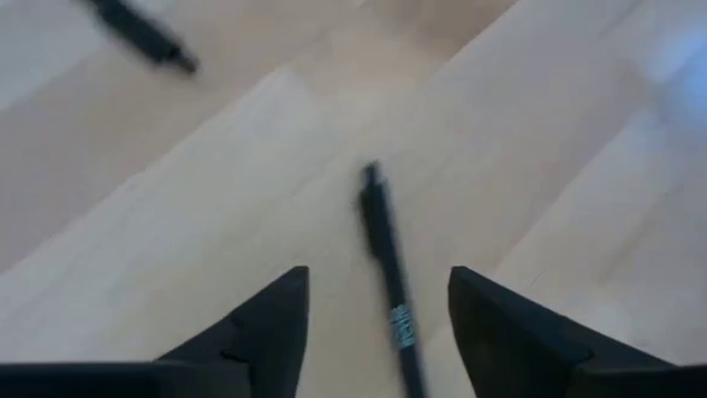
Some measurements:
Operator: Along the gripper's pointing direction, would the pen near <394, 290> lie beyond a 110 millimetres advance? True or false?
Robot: False.
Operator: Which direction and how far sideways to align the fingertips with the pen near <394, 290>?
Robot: 0.5 inches to the right.
